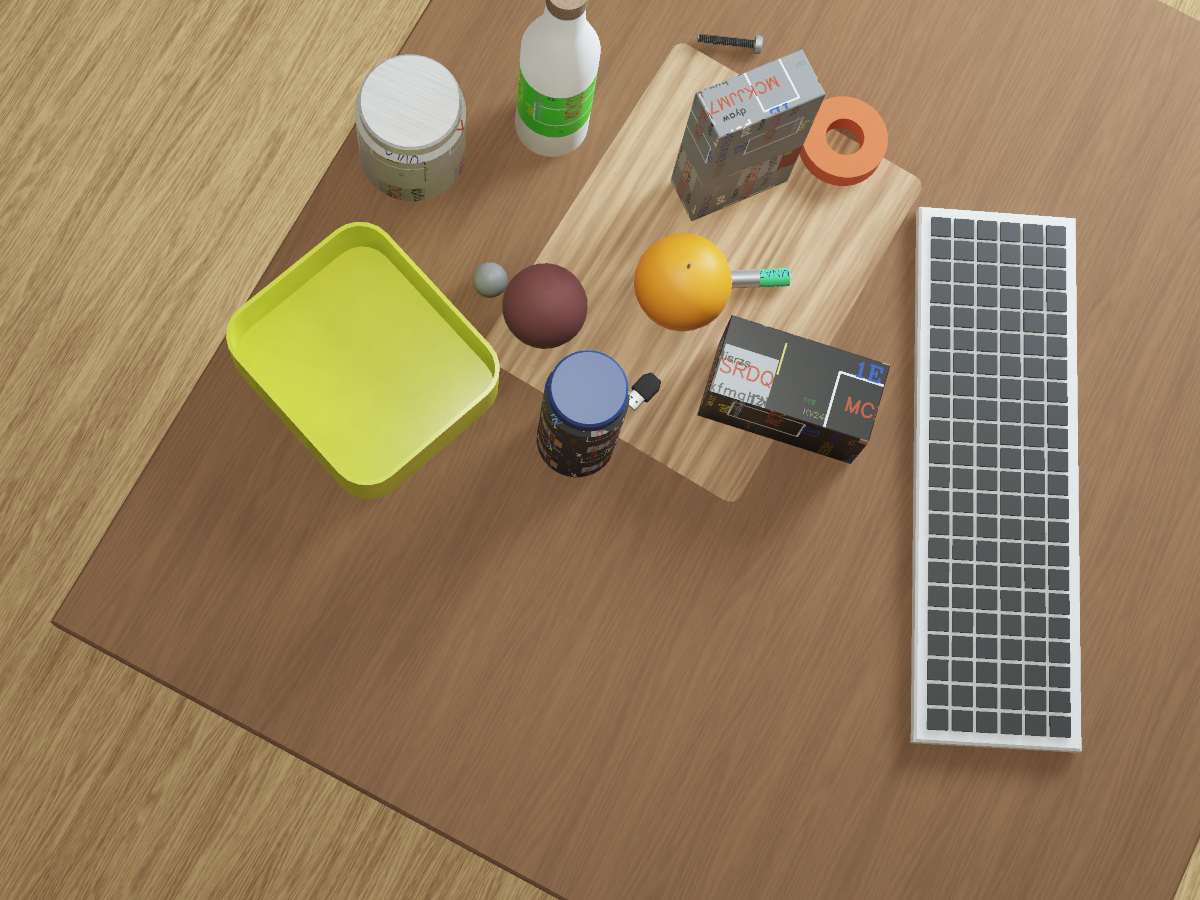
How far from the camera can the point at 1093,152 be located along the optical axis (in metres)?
1.64

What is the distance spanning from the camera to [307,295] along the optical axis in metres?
1.55

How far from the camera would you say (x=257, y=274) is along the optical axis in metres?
2.40

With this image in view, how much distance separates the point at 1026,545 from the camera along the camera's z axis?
1.53m

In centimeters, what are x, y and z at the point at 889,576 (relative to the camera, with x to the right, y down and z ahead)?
(22.6, 9.9, 153.4)

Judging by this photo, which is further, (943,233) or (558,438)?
(943,233)

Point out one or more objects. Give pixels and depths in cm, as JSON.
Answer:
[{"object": "ball", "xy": [544, 306], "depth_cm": 149.8}, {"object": "jar", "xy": [411, 127], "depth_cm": 148.3}]

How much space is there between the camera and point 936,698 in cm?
149.6

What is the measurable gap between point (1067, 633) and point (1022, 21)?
0.53 metres

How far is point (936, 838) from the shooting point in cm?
148.7

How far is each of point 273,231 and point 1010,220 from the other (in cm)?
110.0

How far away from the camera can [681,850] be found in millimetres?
1471

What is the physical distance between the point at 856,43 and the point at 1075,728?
1.938ft

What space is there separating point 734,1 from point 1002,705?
62.1 cm

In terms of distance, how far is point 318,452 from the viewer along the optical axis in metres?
1.48

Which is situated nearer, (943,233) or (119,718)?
(943,233)

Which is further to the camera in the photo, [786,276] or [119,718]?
[119,718]

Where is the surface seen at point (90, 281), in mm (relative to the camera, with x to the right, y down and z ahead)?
(-618, -205, 2380)
